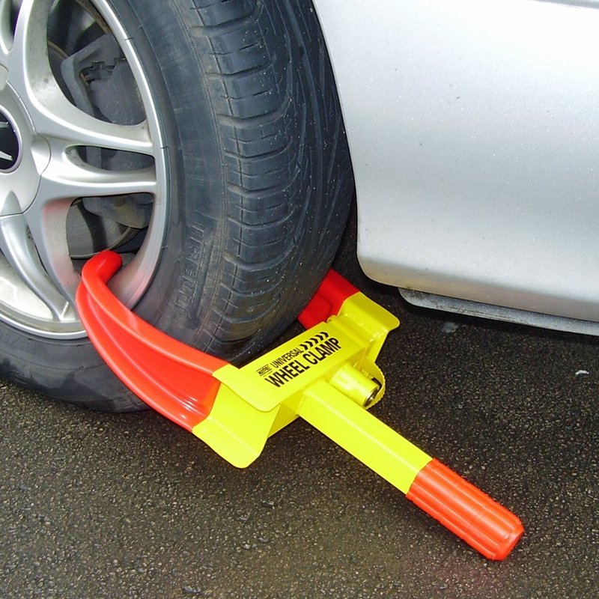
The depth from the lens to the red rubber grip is 111.9 cm.
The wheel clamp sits 115.2 cm from the camera.
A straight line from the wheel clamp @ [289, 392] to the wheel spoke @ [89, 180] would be 27.5 cm long.
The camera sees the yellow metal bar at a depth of 114.8 cm.
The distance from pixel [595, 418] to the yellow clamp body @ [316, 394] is 33.0 cm.
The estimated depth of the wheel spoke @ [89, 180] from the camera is 116.3 cm.
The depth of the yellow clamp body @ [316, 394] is 117.8 cm.
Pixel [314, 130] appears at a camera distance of 109.1 cm.
